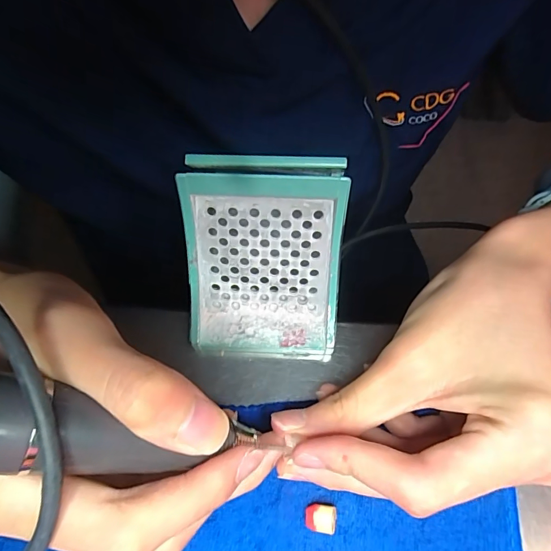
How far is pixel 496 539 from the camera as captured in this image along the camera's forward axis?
0.17m

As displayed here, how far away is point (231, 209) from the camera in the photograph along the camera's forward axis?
19.1 centimetres

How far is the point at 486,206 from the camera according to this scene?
125.1cm

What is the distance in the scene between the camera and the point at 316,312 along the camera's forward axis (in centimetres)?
21.3

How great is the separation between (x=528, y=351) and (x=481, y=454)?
4.3cm

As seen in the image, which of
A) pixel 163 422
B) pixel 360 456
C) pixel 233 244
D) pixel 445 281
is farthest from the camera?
pixel 233 244

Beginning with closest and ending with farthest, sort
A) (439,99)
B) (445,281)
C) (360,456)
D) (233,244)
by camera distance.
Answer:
(360,456), (445,281), (233,244), (439,99)

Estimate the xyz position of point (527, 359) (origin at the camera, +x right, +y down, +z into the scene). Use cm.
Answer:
(8.9, 3.0, 14.3)

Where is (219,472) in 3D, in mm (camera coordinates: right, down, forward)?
(-18, 63, 128)

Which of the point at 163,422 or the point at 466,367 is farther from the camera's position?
the point at 466,367

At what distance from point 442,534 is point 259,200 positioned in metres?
0.17

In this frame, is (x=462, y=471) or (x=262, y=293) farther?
(x=262, y=293)

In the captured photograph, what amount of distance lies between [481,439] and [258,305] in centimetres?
11.9

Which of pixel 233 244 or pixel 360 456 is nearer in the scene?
pixel 360 456

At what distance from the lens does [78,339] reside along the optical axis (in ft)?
0.39

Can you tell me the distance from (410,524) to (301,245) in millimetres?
136

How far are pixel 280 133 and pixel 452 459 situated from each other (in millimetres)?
213

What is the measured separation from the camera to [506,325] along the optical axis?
0.501ft

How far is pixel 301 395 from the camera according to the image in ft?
0.67

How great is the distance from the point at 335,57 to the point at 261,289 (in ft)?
0.47

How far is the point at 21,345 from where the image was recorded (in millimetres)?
107

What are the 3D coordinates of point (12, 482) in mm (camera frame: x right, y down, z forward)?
(-73, 58, 113)

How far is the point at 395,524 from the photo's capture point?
0.582 feet
